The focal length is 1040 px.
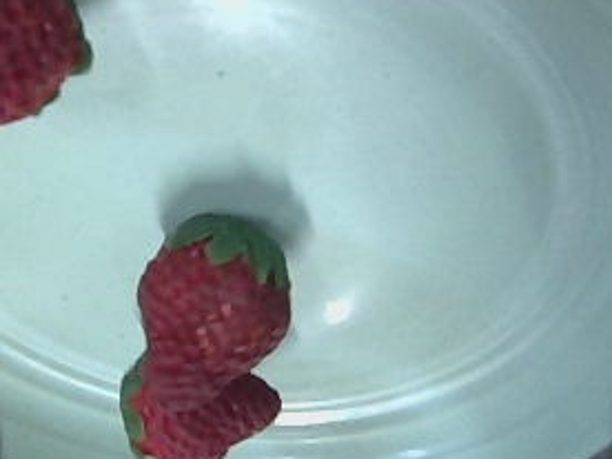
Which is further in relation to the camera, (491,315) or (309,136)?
(491,315)

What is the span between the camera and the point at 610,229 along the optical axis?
0.674 ft

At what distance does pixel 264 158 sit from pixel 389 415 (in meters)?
0.09

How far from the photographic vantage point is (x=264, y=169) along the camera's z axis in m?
0.21

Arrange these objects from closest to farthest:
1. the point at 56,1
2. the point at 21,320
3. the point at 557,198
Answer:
the point at 56,1 → the point at 557,198 → the point at 21,320

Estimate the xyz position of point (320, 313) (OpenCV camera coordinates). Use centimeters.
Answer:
(0.3, 1.9, 24.2)

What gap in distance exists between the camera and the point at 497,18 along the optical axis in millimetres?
168

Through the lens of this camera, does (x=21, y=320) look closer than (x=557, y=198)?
No

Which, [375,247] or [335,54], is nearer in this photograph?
[335,54]

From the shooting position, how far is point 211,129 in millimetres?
200

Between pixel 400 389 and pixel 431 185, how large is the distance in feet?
0.23

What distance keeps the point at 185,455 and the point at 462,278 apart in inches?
2.95

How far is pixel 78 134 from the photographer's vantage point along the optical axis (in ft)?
0.66

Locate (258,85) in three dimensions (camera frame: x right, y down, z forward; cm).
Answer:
(-0.9, -2.7, 19.0)

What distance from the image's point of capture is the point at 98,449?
277 millimetres

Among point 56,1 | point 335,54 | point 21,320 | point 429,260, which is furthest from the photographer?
point 21,320

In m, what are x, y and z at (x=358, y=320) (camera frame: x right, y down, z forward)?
(0.012, 0.021, 0.243)

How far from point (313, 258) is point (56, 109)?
0.07 metres

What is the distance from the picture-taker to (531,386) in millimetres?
245

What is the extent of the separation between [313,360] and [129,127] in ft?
0.27

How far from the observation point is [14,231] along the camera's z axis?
22.6cm

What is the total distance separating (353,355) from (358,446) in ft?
0.10

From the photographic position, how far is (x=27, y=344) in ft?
0.84
